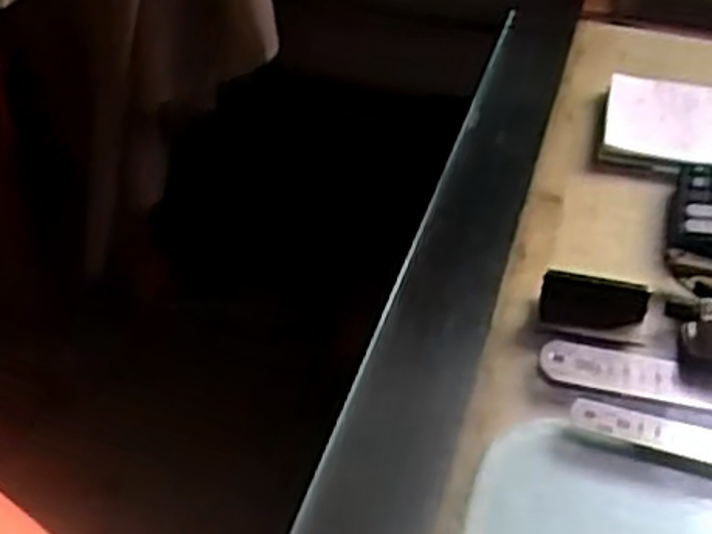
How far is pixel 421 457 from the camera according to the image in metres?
0.589

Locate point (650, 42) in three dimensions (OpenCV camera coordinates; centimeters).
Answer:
(34.3, -26.1, 117.0)

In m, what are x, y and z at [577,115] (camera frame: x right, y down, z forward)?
(0.227, -0.155, 1.030)

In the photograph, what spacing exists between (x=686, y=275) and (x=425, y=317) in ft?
0.689

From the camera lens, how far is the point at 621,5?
1.388m

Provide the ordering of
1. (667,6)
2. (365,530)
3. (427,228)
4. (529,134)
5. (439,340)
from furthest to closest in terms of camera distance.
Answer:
(667,6) > (529,134) > (427,228) > (439,340) > (365,530)

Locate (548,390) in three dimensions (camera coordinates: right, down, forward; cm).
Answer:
(12.8, 8.2, 67.0)

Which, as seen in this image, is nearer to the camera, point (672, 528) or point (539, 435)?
point (672, 528)

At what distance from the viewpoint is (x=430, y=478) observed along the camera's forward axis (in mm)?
579

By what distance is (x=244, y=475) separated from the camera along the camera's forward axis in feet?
5.981

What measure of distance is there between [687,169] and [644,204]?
5.6 centimetres

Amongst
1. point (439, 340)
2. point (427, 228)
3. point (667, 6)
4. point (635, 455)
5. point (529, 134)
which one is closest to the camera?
point (635, 455)

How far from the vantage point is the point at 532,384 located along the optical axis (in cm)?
67.6

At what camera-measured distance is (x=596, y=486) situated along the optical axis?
596mm

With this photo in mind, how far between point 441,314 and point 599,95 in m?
0.477

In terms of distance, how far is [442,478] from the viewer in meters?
0.583

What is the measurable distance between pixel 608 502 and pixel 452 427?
101 mm

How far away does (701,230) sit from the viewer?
82.7 cm

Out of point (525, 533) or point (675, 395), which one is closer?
point (525, 533)

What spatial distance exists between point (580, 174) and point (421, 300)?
10.55 inches

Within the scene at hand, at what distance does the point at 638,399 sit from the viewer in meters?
0.658

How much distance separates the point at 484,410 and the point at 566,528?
10.7 cm
